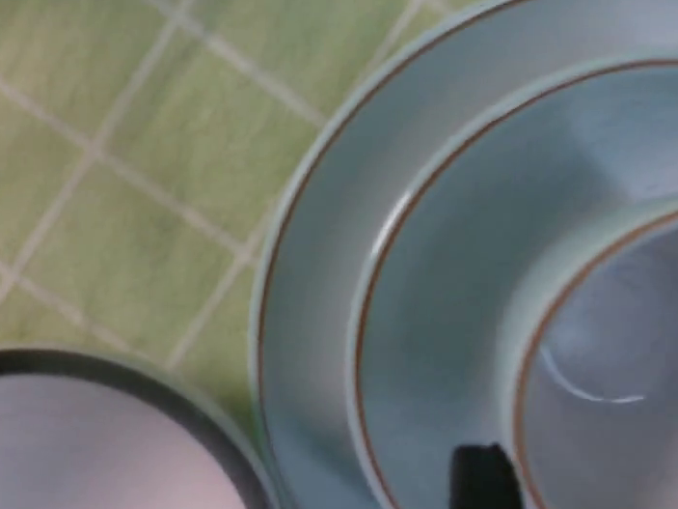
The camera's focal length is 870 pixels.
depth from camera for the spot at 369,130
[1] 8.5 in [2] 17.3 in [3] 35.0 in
1
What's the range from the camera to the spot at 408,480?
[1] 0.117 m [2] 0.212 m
2
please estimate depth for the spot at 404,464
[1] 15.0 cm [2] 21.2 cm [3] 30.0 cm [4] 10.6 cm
2
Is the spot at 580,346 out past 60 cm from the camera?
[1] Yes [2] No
2
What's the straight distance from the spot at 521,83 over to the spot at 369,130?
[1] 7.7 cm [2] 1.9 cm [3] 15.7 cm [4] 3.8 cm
4
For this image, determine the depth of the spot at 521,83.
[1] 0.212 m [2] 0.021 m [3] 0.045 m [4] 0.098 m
1
